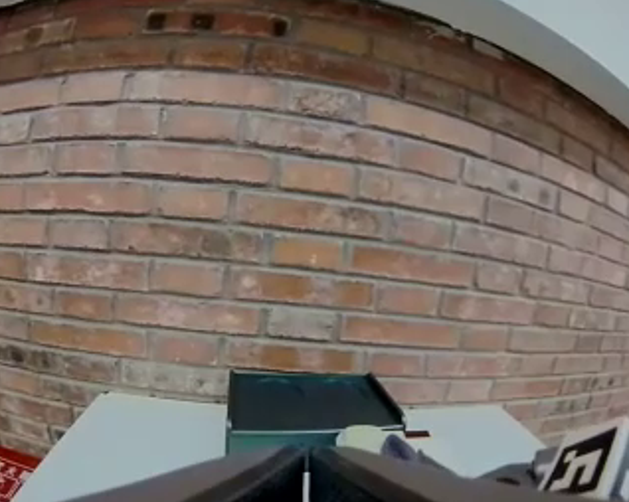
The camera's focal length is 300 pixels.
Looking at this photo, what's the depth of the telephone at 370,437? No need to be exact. Somewhere near 31 centimeters.
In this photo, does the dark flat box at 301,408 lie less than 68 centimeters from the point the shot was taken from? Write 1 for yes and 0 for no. 1
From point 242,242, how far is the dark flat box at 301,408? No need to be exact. Close to 26 centimeters.
